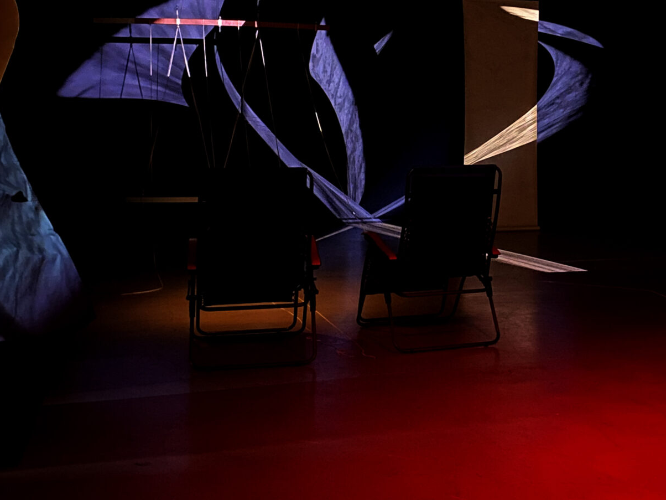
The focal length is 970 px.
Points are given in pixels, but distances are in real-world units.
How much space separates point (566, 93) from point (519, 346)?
6.62 m

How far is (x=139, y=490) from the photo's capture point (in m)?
3.37

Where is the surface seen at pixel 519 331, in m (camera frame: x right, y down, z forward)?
(1.10, 0.48, 5.66)

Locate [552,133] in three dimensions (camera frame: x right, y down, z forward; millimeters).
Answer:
(2601, -1380, 11215)

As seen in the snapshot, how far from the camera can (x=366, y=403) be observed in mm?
4288

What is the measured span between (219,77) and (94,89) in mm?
1204

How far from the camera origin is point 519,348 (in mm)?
5212

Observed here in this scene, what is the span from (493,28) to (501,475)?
7.95 metres

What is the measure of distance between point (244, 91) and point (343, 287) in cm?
348

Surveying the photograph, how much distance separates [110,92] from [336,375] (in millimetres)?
6020

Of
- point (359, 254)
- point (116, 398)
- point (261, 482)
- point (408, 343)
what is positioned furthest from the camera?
point (359, 254)

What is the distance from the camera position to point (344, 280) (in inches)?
304

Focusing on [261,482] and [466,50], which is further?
[466,50]

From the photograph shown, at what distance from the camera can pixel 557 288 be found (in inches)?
278

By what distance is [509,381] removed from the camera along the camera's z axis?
4.55m

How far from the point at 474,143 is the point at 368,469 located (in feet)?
24.5

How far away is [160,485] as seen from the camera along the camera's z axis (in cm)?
341

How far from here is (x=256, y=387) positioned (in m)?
4.60

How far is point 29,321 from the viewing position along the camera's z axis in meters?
5.03

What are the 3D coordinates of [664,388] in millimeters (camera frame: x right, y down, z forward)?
(1519, 642, 4306)

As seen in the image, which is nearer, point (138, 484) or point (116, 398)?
point (138, 484)

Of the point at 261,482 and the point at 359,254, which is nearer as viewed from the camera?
the point at 261,482

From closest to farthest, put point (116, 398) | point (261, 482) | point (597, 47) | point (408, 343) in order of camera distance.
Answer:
point (261, 482) < point (116, 398) < point (408, 343) < point (597, 47)
